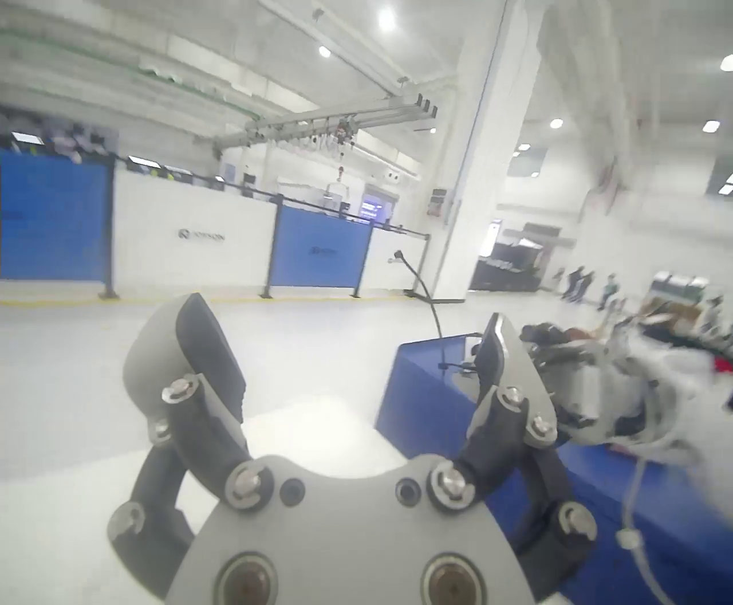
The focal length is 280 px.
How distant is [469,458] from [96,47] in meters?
5.95

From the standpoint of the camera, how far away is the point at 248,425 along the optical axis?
1.701ft

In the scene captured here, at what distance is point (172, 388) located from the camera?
2.90 inches

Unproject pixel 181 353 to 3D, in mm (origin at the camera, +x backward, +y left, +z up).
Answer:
(-79, 51, -15)

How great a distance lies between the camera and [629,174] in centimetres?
489.9

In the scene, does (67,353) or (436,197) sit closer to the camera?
(67,353)

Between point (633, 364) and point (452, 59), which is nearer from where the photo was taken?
point (633, 364)

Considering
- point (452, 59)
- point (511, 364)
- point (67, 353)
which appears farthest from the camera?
point (452, 59)

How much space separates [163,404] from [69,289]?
10.446ft

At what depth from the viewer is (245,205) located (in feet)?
9.14

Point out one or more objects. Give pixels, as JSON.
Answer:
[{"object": "zip tie", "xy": [433, 306]}]

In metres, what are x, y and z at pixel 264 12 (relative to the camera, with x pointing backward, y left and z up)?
(-3.497, 1.276, 3.996)

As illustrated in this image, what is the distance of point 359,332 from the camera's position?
9.475 feet

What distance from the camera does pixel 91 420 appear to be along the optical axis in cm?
117.6

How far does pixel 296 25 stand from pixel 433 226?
341.2 cm

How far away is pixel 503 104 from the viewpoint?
3.86 m

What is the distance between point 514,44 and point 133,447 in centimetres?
585.7

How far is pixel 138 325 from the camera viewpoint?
2015mm
